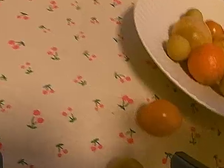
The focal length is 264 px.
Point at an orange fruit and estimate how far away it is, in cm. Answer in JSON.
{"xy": [159, 117], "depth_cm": 21.6}
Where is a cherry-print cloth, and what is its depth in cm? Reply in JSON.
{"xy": [10, 68], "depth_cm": 24.4}
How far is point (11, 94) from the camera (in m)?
0.229
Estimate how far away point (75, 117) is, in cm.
22.8
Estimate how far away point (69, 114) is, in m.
0.228
